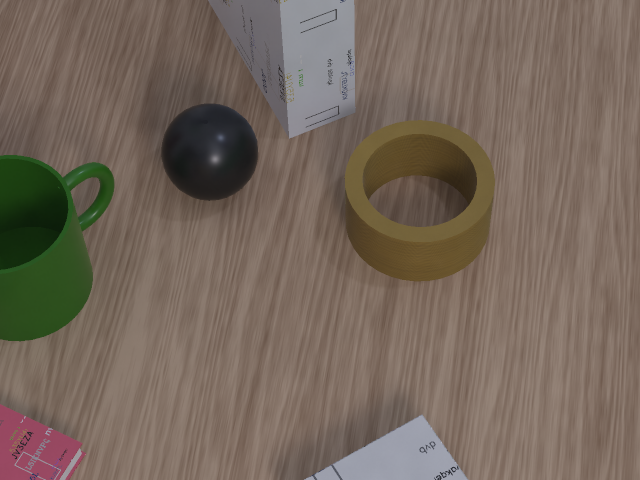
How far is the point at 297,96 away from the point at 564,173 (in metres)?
0.195

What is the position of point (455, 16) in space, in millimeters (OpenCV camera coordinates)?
(103, -169, 1135)

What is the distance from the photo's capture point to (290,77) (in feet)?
3.345

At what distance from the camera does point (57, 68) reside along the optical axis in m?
1.117

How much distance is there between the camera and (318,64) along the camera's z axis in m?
1.022

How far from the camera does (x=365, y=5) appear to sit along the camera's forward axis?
1.143 metres

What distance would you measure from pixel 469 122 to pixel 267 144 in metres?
0.146

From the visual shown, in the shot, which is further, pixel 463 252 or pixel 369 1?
pixel 369 1

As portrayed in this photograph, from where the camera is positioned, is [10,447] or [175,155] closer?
[10,447]

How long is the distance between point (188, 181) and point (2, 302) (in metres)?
0.150

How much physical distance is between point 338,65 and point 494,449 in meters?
0.286

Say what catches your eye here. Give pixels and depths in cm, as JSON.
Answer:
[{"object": "mug", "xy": [32, 230], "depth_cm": 103.2}]

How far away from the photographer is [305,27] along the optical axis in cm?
98.5

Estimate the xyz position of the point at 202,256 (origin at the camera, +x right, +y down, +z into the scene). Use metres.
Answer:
(-0.080, 0.011, 1.022)

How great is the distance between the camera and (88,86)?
1.106 m

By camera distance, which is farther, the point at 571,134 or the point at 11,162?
the point at 571,134

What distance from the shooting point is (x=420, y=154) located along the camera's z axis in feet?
3.391

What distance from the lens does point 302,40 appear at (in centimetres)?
99.4
